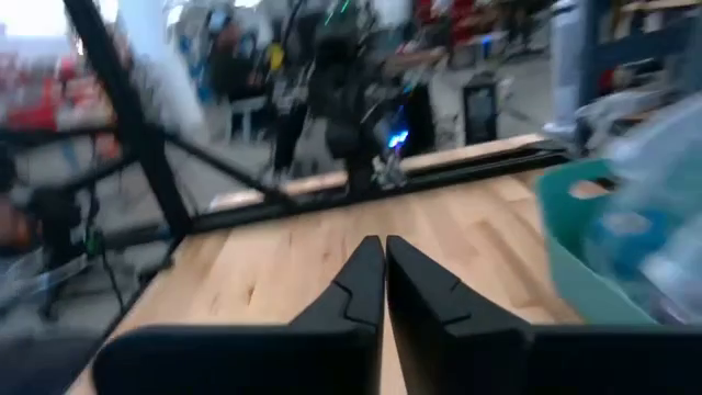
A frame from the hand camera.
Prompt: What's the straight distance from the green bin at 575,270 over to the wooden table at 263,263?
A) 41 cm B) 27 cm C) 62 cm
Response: A)

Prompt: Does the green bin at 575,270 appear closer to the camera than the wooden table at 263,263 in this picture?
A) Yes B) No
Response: A)

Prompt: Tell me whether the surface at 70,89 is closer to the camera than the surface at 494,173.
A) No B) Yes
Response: A)

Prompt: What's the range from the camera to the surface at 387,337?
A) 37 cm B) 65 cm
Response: A)

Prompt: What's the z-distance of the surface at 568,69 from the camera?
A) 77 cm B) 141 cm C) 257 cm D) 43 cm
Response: C)

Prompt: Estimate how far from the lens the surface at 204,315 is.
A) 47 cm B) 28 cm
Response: A)

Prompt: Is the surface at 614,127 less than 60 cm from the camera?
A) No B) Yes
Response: A)

